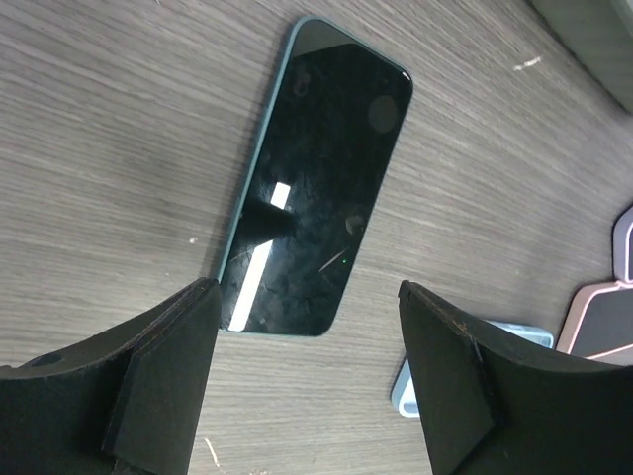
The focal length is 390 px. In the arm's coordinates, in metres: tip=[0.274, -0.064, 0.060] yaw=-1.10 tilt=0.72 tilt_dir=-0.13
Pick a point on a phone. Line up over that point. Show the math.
Phone: at (339, 101)
Where the gripper would land: (271, 256)
Error right in the picture: about 0.035 m
Error up in the picture: about 0.069 m
Picture right, in the arm's axes = (cos(yaw), sin(yaw)) = (cos(-1.10), sin(-1.10)) = (0.454, -0.891)
Picture up, in the arm's axes = (-sin(yaw), cos(yaw)) = (0.891, 0.454)
Move = error right * picture right + error up * picture up = 0.035 * (0.454, -0.891) + 0.069 * (0.891, 0.454) = (0.077, 0.000) m
New position = tip + move = (0.274, -0.064) + (0.077, 0.000) = (0.351, -0.064) m
Distance to move = sqrt(0.077^2 + 0.000^2) = 0.077 m
Already lined up (within 0.02 m)? 0.077 >= 0.02, so no
